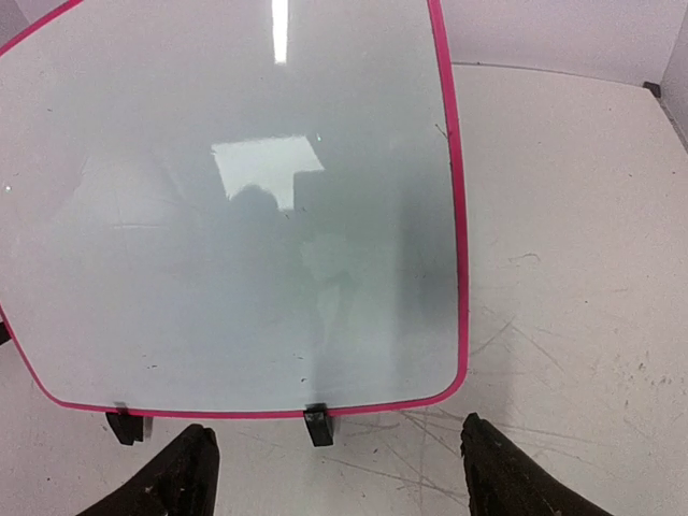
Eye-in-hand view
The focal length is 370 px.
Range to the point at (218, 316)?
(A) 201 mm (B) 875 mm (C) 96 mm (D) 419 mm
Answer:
(A)
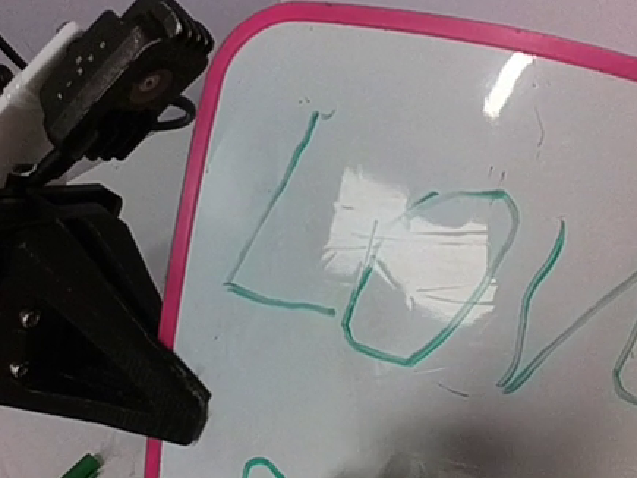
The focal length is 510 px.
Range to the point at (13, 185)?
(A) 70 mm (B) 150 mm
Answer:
(B)
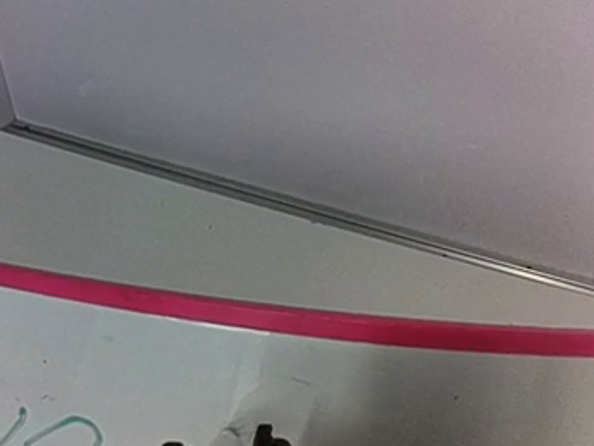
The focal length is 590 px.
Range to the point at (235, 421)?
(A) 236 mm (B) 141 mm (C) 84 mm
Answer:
(B)
